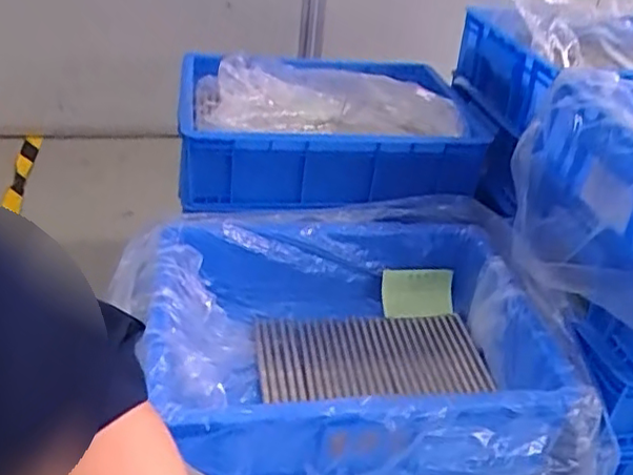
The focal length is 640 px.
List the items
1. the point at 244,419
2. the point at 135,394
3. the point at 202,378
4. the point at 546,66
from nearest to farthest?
the point at 135,394 → the point at 244,419 → the point at 202,378 → the point at 546,66

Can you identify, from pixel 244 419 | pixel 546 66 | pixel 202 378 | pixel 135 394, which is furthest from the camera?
pixel 546 66

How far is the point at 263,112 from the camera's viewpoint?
81.2cm

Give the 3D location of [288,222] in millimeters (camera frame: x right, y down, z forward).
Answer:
(-35, -19, 803)

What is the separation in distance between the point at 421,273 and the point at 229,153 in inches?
11.53

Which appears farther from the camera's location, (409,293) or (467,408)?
(409,293)

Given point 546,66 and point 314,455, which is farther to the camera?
point 546,66

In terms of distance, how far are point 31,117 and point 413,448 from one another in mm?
1431

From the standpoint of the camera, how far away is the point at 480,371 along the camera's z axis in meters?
0.77

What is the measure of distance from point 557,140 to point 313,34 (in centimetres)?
82.2

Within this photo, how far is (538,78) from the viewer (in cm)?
82.2

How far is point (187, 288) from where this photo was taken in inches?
28.53

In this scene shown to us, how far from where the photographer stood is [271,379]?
0.73m

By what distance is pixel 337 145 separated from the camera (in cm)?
78.4

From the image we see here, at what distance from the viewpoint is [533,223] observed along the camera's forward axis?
0.75 m

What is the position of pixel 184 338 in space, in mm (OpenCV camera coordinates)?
(-131, 101, 637)

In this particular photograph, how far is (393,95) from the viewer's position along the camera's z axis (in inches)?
34.10

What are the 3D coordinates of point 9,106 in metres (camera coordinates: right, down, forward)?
(-0.798, -0.341, 1.672)

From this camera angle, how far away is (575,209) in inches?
26.10

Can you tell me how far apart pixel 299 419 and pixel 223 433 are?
2.88 inches

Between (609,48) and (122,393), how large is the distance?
2.472 ft

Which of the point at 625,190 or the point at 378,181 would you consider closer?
the point at 625,190

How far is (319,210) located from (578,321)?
13.17 inches
